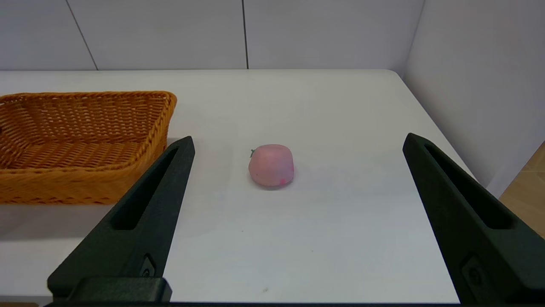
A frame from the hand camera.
Estimate the peach's real width, not how big it looks in the image. I need it in meters. Digits only. -> 0.065
In this picture, how far from the camera is the basket? I need it in meters. Digits only. -> 0.479
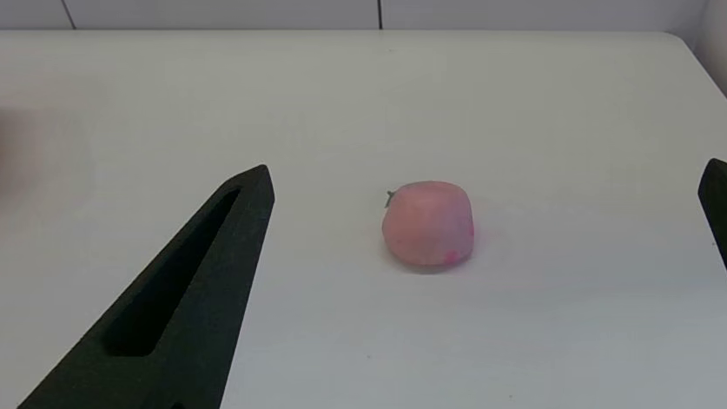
In this picture, how far from the camera is the table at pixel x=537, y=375? I need it in meters. Digits only. -> 0.333
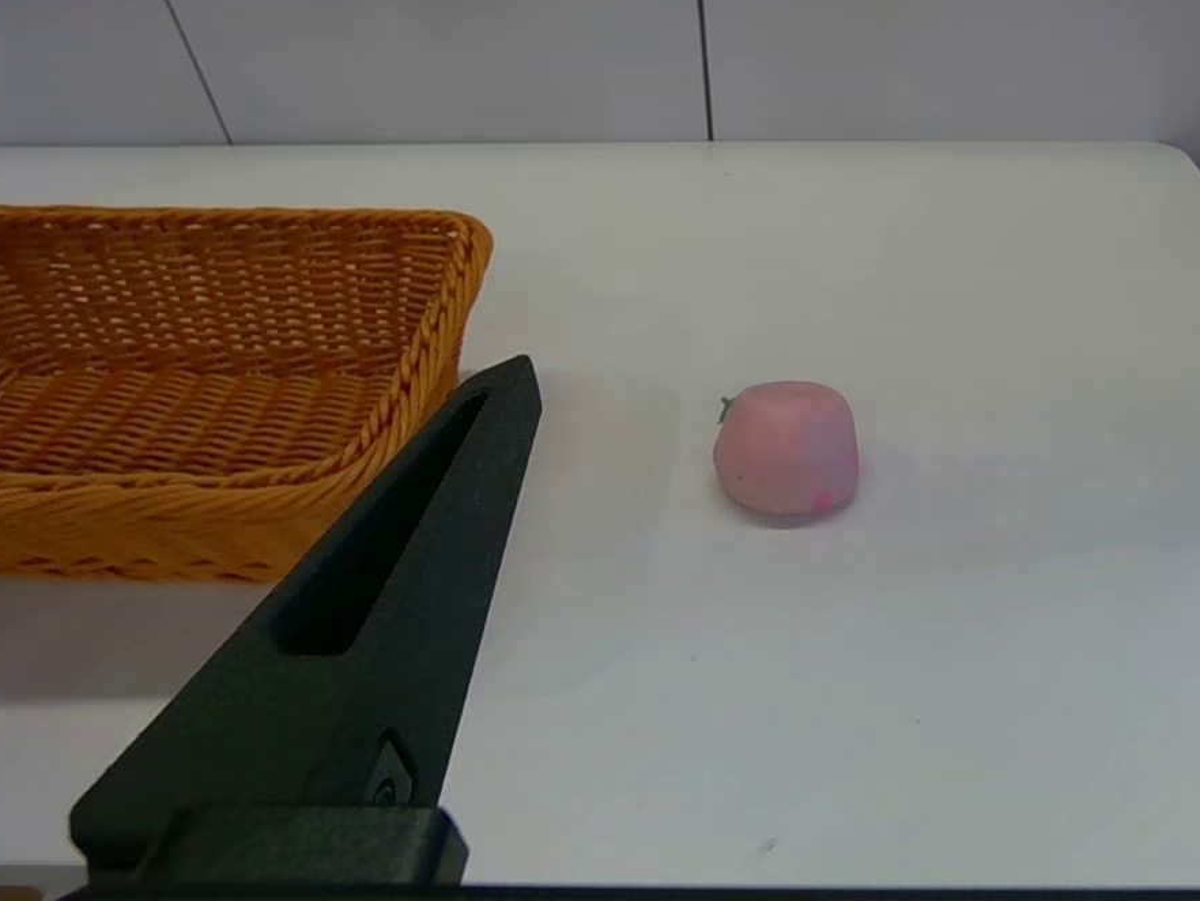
In this picture, how far from the camera is the peach? I need it in meters. Digits only. -> 0.381
